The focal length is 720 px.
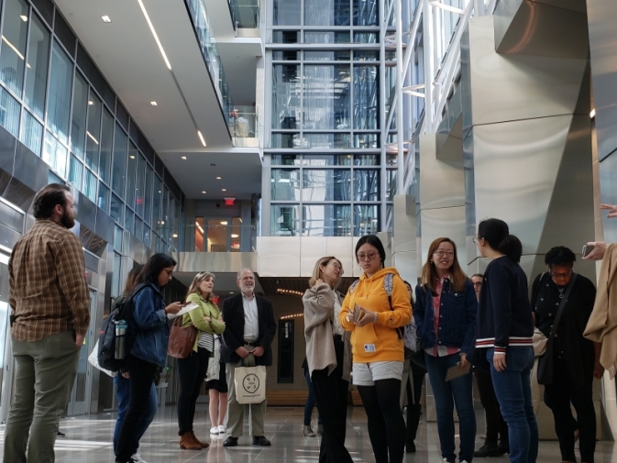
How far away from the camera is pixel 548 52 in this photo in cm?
776

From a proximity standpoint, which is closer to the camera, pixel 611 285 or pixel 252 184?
pixel 611 285

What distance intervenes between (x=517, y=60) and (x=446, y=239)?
3.37 m

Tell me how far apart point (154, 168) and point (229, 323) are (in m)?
17.5

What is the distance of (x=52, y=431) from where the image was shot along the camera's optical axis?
4.05m

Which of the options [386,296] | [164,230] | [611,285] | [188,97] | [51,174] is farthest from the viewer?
[164,230]

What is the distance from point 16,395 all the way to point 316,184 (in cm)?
2358

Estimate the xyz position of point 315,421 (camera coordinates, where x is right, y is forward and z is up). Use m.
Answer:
(0.13, 12.22, -3.24)

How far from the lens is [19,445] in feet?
13.4

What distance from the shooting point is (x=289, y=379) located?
2993 cm

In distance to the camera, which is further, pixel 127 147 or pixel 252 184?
pixel 252 184

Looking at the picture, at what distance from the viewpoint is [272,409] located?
70.2 feet

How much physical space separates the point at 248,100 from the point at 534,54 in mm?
23209

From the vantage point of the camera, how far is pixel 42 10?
47.5ft

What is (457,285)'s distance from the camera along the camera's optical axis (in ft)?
18.5

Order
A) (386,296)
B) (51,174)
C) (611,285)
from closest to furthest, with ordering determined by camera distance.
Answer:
(611,285) < (386,296) < (51,174)

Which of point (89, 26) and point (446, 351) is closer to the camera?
point (446, 351)

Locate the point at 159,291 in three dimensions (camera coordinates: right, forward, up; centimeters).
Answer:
(-122, 591, -49)

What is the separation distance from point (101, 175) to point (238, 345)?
11.6 m

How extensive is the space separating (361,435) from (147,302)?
474cm

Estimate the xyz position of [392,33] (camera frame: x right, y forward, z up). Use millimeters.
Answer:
(3064, 25922, 7193)

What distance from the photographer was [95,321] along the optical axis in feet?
56.3

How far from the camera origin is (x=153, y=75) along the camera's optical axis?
18.7 metres
